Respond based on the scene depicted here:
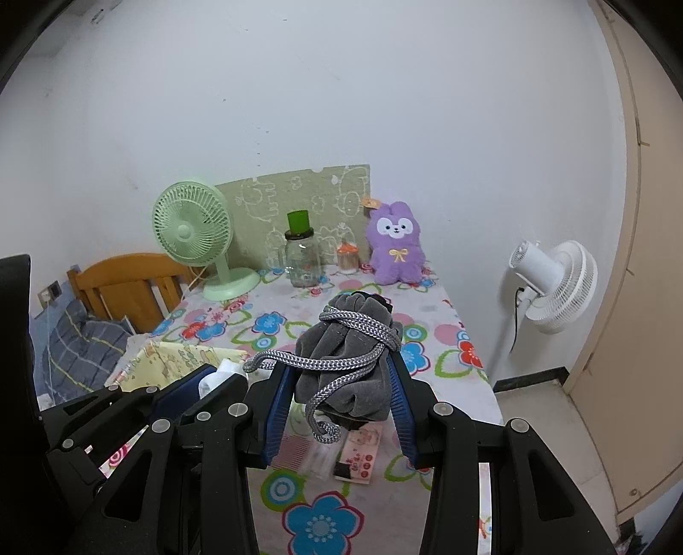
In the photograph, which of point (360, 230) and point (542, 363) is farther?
point (542, 363)

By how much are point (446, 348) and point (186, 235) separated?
583mm

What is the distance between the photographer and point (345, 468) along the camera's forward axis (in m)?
0.254

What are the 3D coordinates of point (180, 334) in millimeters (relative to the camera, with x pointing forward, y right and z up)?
(527, -368, -98)

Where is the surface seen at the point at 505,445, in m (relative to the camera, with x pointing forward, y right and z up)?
(0.061, 0.053, -0.048)

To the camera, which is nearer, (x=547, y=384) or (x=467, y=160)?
(x=467, y=160)

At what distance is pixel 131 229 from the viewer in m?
0.747

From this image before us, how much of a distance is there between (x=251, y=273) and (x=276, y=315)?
229 millimetres

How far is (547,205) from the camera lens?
2.060 feet

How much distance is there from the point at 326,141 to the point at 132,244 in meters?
0.815

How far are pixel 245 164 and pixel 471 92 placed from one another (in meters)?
0.676

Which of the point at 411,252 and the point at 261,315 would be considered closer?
the point at 261,315

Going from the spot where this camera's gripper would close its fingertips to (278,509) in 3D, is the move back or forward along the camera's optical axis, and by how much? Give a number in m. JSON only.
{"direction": "forward", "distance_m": 0.082}

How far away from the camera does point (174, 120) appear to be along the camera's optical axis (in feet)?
1.857

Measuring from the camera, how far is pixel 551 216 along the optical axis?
0.643m

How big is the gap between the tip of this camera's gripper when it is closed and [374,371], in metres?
0.027

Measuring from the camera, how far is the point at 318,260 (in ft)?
2.168

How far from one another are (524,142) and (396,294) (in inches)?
24.60

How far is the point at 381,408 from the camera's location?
101mm

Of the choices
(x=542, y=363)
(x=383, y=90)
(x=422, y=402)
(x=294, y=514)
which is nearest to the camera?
(x=422, y=402)

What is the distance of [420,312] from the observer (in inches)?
20.59

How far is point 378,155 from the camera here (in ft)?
2.057

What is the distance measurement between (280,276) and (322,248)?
0.488ft

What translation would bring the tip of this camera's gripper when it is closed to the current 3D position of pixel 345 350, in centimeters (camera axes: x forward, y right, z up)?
(-1.9, 0.2, 1.2)

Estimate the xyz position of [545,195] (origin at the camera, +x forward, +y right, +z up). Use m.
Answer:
(0.614, 0.667, 0.315)

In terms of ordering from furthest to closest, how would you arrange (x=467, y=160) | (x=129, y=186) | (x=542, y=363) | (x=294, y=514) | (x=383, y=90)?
(x=542, y=363) → (x=129, y=186) → (x=467, y=160) → (x=383, y=90) → (x=294, y=514)

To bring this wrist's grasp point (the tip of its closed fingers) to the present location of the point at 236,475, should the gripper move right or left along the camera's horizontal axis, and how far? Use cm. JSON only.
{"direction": "left", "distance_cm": 2.7}
